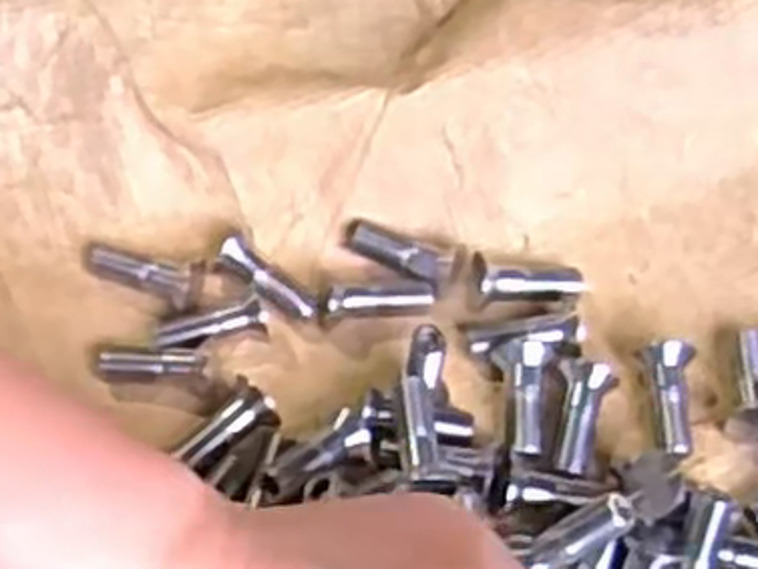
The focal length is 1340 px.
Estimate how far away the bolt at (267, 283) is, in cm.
42.6
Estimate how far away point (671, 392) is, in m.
0.40
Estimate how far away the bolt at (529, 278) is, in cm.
43.0
